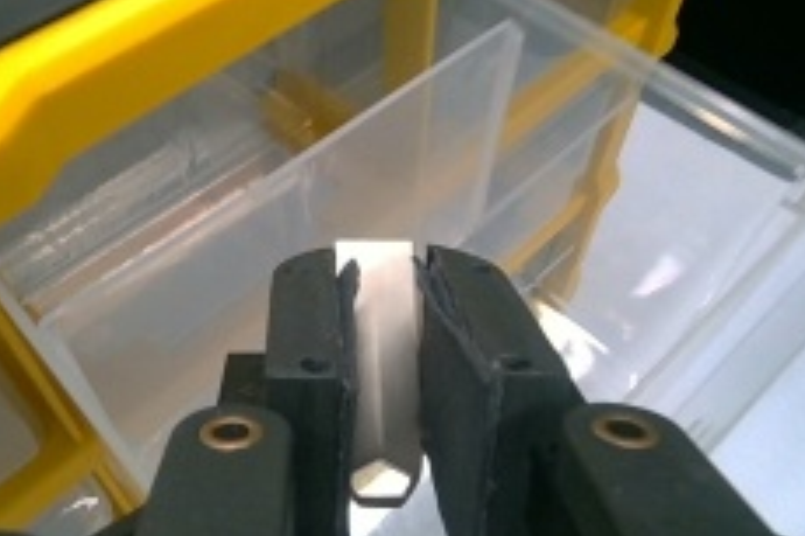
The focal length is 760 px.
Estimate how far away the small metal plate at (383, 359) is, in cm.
9.1
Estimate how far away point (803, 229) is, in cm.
12.1
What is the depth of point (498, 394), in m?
0.075
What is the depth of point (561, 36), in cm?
15.6
